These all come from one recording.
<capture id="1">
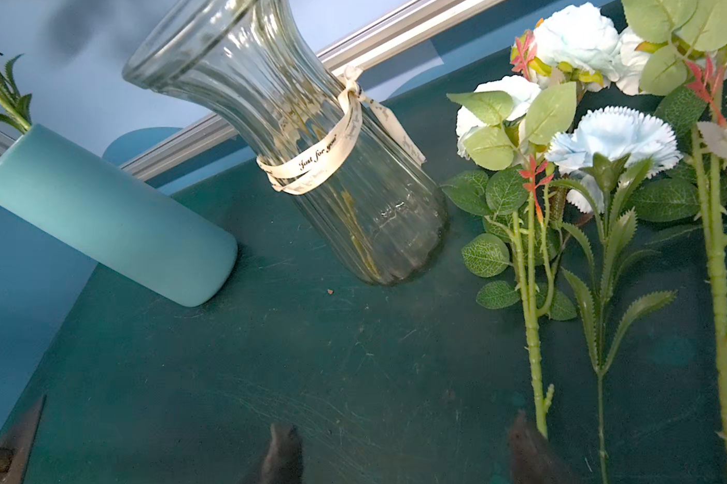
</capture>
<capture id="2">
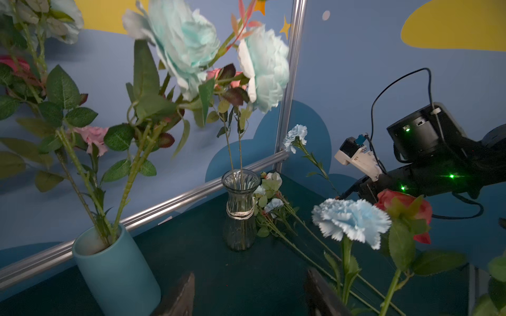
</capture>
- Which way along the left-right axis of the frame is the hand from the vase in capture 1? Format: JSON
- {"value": "right"}
